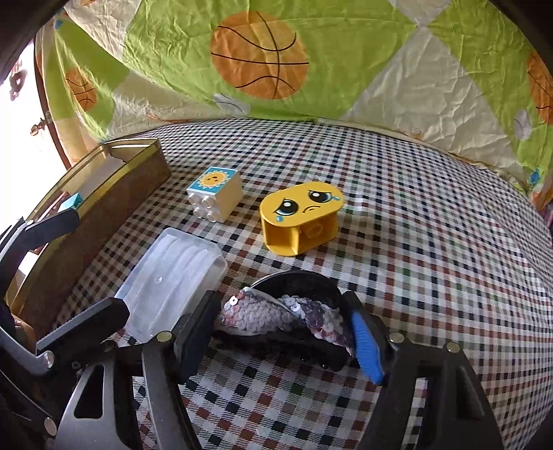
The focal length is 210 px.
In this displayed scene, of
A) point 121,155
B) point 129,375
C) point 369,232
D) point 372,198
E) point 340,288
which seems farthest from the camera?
point 121,155

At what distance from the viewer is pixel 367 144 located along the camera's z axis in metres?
0.268

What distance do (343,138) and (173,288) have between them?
0.292 metres

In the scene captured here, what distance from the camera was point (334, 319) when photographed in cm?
9.6

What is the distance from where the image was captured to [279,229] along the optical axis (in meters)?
0.145

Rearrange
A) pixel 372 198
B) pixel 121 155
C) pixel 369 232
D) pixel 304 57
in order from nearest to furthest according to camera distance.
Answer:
1. pixel 369 232
2. pixel 372 198
3. pixel 304 57
4. pixel 121 155

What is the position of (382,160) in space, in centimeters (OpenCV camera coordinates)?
(13.3, -10.0, 23.8)

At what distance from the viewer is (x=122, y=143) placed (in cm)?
24.3

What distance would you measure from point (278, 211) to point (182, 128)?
1.164 feet

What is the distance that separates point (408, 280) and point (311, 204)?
0.299 ft

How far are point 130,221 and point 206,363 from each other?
0.171 metres

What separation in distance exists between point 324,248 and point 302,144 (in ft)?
0.570

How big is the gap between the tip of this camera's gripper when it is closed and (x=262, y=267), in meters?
0.027

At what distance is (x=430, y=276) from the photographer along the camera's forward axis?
0.133m

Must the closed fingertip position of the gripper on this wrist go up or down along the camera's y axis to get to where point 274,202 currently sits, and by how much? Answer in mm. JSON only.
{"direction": "up", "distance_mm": 61}

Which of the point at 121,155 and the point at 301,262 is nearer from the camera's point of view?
the point at 301,262

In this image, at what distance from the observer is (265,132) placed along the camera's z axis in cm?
29.7

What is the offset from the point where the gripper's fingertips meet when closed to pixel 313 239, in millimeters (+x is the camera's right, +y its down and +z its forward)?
(23, -36, 18)

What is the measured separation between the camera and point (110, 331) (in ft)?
0.221

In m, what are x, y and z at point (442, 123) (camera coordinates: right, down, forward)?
(0.258, -0.181, 0.223)

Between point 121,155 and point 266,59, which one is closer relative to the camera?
point 266,59

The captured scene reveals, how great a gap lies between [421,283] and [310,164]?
0.173 metres

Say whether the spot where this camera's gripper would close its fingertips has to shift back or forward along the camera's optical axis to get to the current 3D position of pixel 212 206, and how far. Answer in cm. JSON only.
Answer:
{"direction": "forward", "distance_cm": 3.5}

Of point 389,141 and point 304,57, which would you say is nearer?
point 304,57

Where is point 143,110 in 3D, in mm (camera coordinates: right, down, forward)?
(-307, -290, 344)

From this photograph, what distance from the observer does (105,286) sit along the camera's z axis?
5.32 inches

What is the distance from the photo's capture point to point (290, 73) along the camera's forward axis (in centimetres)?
24.2
